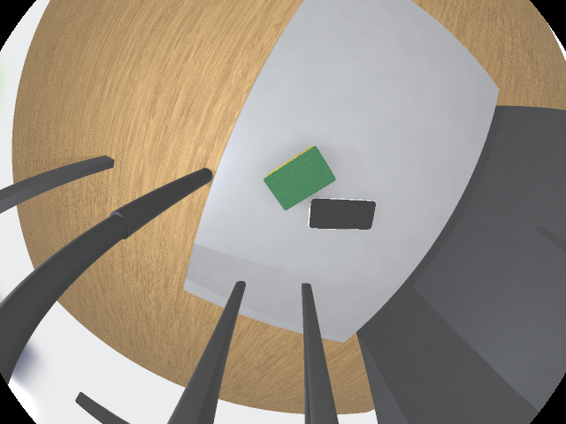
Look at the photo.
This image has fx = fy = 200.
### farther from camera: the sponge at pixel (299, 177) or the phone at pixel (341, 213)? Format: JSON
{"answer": "phone"}

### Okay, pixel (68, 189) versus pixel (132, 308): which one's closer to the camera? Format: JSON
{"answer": "pixel (68, 189)"}

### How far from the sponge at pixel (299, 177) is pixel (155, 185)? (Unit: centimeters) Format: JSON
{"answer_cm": 115.9}

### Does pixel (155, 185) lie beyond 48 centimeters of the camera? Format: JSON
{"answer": true}

